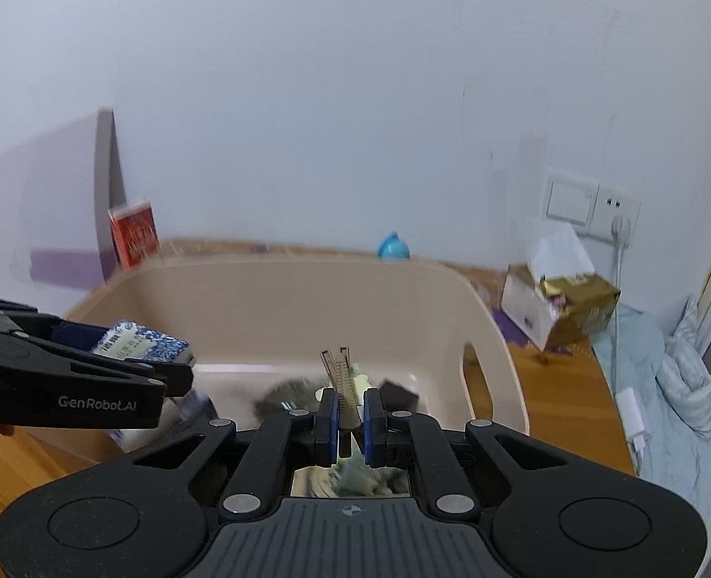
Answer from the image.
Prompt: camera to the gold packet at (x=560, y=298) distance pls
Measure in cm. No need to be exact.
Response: About 37 cm.

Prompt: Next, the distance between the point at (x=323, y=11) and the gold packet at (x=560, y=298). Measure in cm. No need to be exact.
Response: My estimate is 51 cm.

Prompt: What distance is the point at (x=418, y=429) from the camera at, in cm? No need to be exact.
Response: Depth: 9 cm.

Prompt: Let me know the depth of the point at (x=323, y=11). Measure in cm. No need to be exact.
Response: About 42 cm from the camera.

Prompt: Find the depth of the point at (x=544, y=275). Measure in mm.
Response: 387 mm.

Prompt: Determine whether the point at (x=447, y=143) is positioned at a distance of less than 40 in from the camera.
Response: yes

